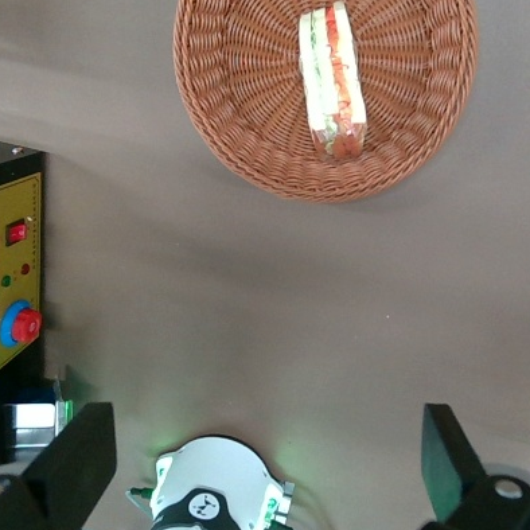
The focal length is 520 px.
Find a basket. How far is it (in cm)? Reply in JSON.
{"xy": [228, 88], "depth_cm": 56.5}
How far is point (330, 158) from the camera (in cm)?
57.6
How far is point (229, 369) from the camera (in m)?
0.698
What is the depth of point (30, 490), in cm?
11.0
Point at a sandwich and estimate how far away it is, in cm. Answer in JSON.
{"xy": [331, 80], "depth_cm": 46.7}
